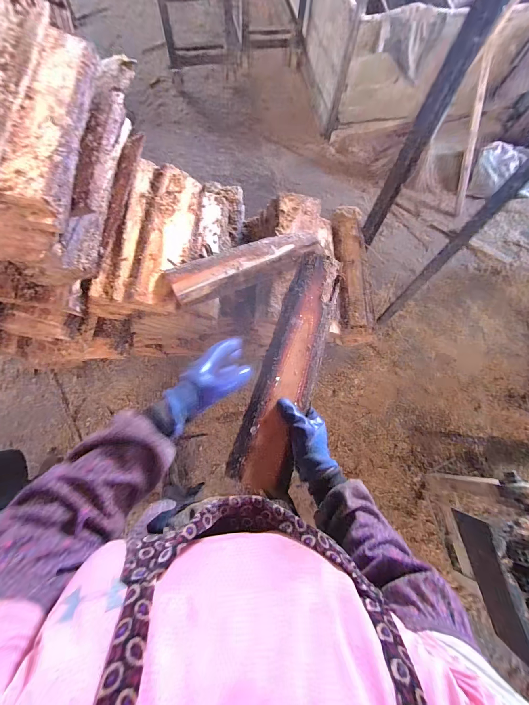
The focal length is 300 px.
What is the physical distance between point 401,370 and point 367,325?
1.827ft

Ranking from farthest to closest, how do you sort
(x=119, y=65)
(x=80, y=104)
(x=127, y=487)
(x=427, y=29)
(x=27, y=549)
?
(x=427, y=29) > (x=119, y=65) > (x=80, y=104) > (x=127, y=487) > (x=27, y=549)

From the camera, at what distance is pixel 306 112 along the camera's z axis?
204.0 centimetres

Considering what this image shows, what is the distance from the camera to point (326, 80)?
1790 millimetres

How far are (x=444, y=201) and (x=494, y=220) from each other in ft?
1.021

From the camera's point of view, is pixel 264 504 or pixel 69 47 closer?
pixel 264 504

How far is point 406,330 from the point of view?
1.566m

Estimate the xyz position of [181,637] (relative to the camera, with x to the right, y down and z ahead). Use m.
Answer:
(-0.056, 0.191, 0.198)

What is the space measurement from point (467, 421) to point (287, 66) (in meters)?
2.600

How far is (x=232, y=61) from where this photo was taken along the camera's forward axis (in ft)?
6.342

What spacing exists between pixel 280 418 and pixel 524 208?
7.516 ft

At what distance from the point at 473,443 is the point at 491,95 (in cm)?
214.1

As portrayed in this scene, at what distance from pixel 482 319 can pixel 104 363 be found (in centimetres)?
201.0

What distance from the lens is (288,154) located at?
6.219ft

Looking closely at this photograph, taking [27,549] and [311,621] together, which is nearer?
[311,621]

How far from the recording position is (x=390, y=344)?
1.545 m

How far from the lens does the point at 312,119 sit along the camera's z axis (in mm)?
2030

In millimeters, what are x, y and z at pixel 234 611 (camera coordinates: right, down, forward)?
(-22, 196, 224)

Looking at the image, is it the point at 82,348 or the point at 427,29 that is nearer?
the point at 82,348

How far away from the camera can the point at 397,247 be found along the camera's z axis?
5.578 feet

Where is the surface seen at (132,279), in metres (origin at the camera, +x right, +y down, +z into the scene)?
(-0.354, -0.196, 0.790)

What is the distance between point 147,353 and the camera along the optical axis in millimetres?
1397

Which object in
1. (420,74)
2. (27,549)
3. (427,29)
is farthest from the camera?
(420,74)
